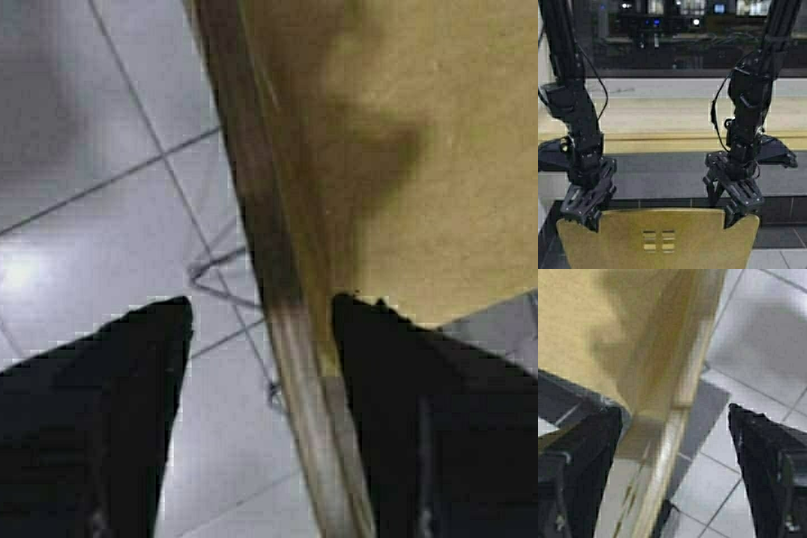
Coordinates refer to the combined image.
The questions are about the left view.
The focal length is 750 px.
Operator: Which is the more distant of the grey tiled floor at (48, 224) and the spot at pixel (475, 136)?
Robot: It's the grey tiled floor at (48, 224).
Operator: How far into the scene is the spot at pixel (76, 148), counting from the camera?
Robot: About 85.7 cm from the camera.
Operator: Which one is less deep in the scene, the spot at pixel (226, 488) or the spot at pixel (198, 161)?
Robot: The closer one is the spot at pixel (198, 161).
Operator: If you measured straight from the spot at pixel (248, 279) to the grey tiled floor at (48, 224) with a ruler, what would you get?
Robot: They're about 26.2 cm apart.
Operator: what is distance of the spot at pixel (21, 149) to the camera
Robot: I'd estimate 84.1 cm.
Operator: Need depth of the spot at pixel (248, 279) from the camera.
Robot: Estimated at 98.1 cm.
